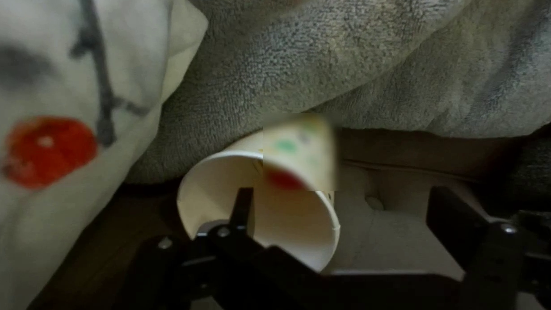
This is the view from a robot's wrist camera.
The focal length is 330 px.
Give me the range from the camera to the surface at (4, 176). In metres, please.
0.073 m
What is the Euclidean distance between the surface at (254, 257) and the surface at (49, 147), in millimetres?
60 mm
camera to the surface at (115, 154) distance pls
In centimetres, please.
10.6 cm
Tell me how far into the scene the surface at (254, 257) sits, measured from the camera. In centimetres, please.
9.4 cm
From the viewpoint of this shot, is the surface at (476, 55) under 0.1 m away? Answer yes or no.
No
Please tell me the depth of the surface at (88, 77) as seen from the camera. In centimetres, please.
8.7 cm
